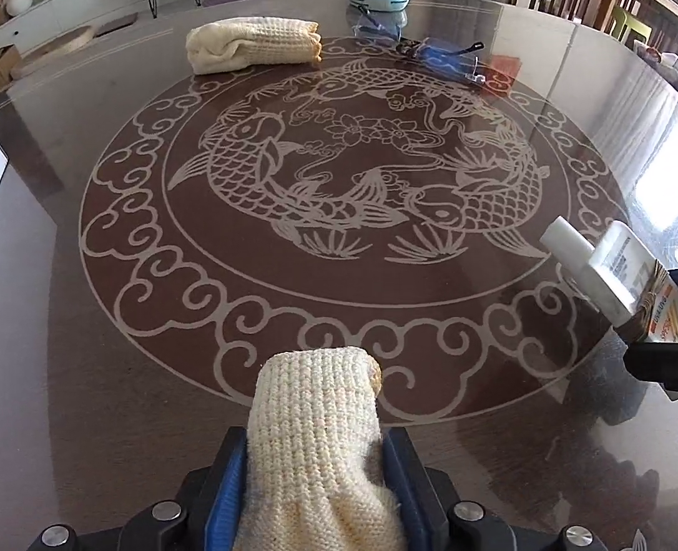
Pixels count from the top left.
### For this image, determine the depth of the spot at (350, 42). I need it in metres. Just the number.
0.309

### i need the depth for the spot at (545, 395)
I need it in metres. Just the number.
0.143

### Estimate how far from the lens the spot at (636, 270) is. I need it in metres. Just the number.
0.143

### how far is the spot at (67, 439) from the spot at (43, 511) in real life
I need it in metres. Just the number.
0.037

### Compute the depth of the spot at (70, 131) in camera coordinates. I need it in metres. Just the number.
0.243

### How far back from the lens is the spot at (43, 511)? I need it in metres. Just the number.
0.104

### Say how far the spot at (636, 270) is from the spot at (350, 42). I need it in metres. Just the number.
0.295

### Distance of the spot at (67, 439) from camera < 0.2m? Write 1 for yes and 0 for no.
1

